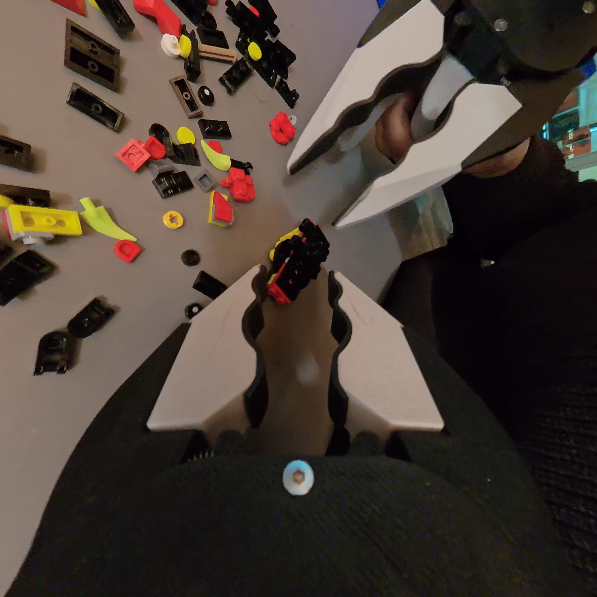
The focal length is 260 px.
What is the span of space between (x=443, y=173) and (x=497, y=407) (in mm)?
146

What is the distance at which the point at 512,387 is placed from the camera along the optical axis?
16.3 cm

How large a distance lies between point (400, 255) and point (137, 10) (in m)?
0.276

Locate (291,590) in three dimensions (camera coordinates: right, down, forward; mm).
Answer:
(-1, 42, 38)

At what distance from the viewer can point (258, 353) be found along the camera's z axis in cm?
8.3

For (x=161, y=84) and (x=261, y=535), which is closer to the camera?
(x=261, y=535)

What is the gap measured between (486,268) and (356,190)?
0.472ft

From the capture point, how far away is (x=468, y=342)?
0.206m

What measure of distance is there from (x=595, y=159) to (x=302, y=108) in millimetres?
4718

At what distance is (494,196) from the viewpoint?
0.275m

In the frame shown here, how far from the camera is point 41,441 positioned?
3.49 inches

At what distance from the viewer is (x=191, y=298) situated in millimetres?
127

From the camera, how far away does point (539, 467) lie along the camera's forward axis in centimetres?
13.2

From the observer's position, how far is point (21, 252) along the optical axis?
0.286 feet

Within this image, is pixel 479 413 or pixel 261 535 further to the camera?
pixel 479 413

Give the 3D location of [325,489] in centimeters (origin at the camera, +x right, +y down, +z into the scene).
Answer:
(0.5, 3.5, 4.9)

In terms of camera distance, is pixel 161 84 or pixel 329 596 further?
pixel 161 84

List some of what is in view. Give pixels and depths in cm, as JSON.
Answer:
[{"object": "grey bench", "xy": [39, 426], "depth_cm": 8.8}]
